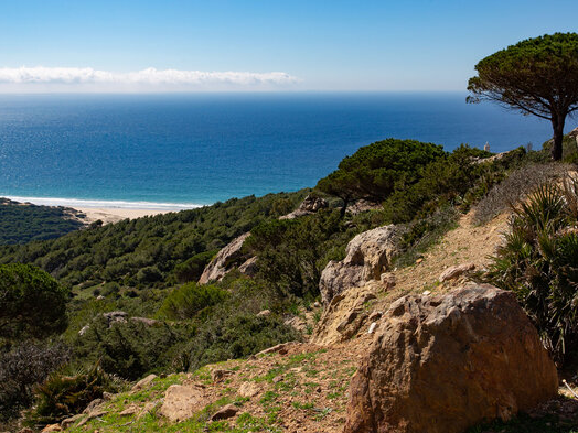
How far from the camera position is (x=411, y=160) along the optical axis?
23413mm

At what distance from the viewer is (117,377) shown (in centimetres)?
1160

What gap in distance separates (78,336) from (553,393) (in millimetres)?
15432

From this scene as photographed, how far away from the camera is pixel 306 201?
102ft

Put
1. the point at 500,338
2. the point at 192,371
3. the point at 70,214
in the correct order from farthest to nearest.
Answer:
the point at 70,214, the point at 192,371, the point at 500,338

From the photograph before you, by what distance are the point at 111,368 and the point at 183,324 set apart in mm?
3382

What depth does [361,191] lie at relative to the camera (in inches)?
957

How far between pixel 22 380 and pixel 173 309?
800 cm

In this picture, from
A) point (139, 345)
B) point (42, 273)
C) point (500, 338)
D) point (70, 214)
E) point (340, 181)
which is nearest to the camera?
point (500, 338)

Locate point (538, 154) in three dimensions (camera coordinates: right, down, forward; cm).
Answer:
(1073, -265, 1890)

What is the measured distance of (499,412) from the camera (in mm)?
4095

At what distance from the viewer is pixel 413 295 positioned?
4.71 meters

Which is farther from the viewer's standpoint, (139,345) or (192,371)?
(139,345)

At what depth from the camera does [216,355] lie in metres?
10.2

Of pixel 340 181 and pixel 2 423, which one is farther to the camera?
pixel 340 181

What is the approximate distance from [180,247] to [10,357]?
92.6 ft

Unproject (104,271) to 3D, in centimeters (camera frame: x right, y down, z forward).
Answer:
(-1623, 485, 4006)

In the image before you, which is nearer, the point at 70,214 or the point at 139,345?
the point at 139,345

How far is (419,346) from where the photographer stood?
4.13 meters

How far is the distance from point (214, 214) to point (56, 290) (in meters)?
33.5

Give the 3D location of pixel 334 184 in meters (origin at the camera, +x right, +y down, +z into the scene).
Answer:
(2.55, -1.77, 24.77)

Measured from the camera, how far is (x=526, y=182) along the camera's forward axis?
11.4 m

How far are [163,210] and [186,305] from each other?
177 ft
